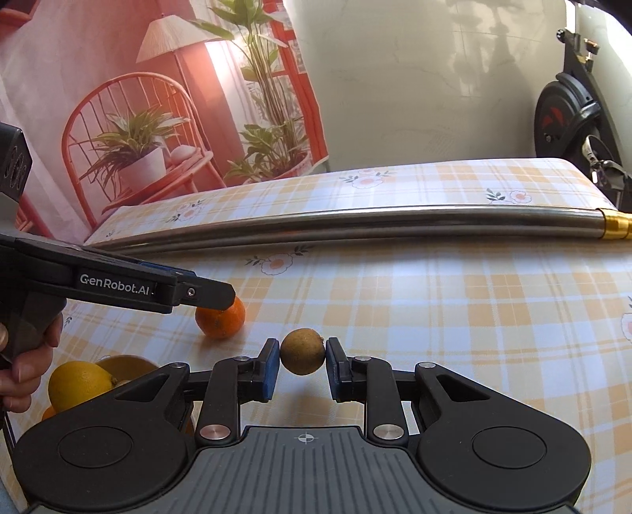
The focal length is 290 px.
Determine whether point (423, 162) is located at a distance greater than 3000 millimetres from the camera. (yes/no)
No.
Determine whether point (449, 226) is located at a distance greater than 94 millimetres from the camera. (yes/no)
Yes.
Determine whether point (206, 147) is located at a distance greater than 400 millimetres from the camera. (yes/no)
Yes.
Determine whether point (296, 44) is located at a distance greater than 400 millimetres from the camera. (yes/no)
Yes.
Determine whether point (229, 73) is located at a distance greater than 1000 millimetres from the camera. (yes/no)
No.
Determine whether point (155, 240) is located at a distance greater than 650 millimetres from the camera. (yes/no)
No.
